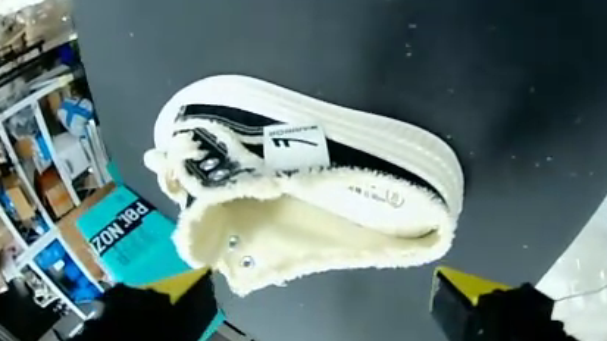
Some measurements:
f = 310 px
Edge to edge, how wide is the shoe? Answer: 123 millimeters
Estimate depth: the shoe. Answer: 152 millimeters
